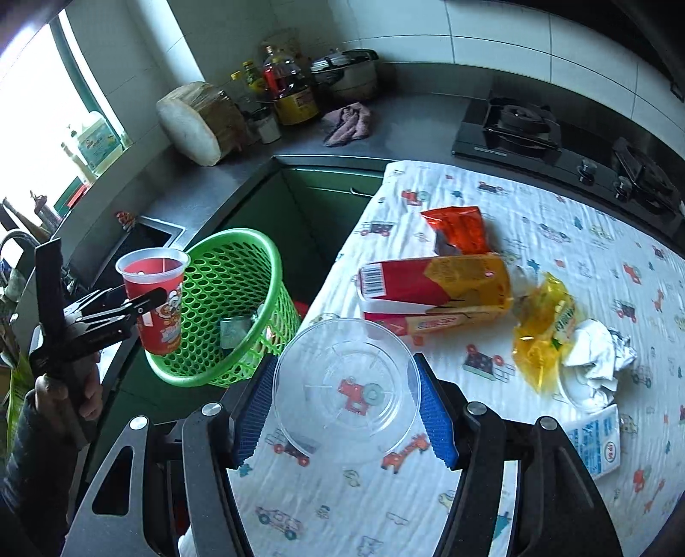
Q: Of the point at x=263, y=175 and the point at x=445, y=308, which lies nearer to the camera? Use a full sentence.
A: For the point at x=263, y=175 versus the point at x=445, y=308, closer to the camera is the point at x=445, y=308.
Q: How far is the point at x=156, y=390 from me, looking through this camera, in millimetres? No need to be exact. Use a full sentence.
A: The camera sees the point at x=156, y=390 at a depth of 491 mm.
Q: From the camera's viewpoint, is the point at x=263, y=468 closer in than the point at x=415, y=121?
A: yes
Q: Please estimate how far the point at x=289, y=217 lies from the point at x=445, y=308. Give it in millimetres. No need to be exact. Use a full sentence.
A: Going straight from the point at x=289, y=217 to the point at x=445, y=308 covers 639 mm.
